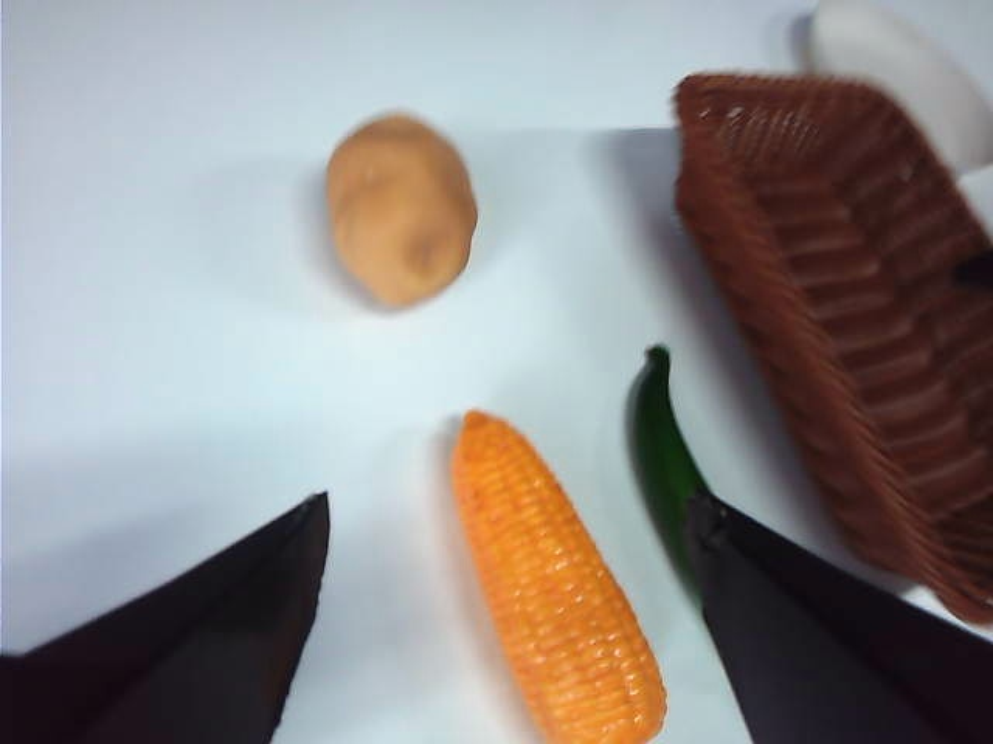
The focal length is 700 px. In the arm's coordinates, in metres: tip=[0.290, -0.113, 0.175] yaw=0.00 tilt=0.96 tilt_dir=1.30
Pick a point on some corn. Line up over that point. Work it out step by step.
Corn: pixel (553, 588)
Going straight down, the gripper lands at: (356, 660)
Gap right in the image ≈ 0.053 m
Gap up in the image ≈ 0.016 m
Image right, in the arm's axes = (cos(yaw), sin(yaw)) = (cos(0.00), sin(0.00)) = (1.000, 0.000)
Image up, in the arm's axes = (-sin(yaw), cos(yaw)) = (0.000, 1.000)
Move = gap right × image right + gap up × image up = 0.053 × (1.000, 0.000) + 0.016 × (0.000, 1.000) = (0.053, 0.016) m
Target = tip + move = (0.290, -0.113) + (0.053, 0.016) = (0.343, -0.097) m
Length of the move = √(0.053² + 0.016²) = 0.055 m
Lined up before moving (within 0.02 m)? 0.055 ≥ 0.02, so no
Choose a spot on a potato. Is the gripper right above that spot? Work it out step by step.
Potato: pixel (402, 206)
Going straight down, the gripper lands at: (356, 660)
Gap right in the image ≈ -0.011 m, ignoring height (the point only appears right of the landing spot because of the viewpoint)
Gap up in the image ≈ 0.159 m
Image right, in the arm's axes = (cos(yaw), sin(yaw)) = (cos(0.00), sin(0.00)) = (1.000, 0.000)
Image up, in the arm's axes = (-sin(yaw), cos(yaw)) = (0.000, 1.000)
Move = gap right × image right + gap up × image up = -0.011 × (1.000, 0.000) + 0.159 × (0.000, 1.000) = (-0.011, 0.159) m
Target = tip + move = (0.290, -0.113) + (-0.011, 0.159) = (0.279, 0.046) m
Length of the move = √((-0.011)² + 0.159²) = 0.159 m
Lined up (within 0.02 m)? 0.159 ≥ 0.02, so no
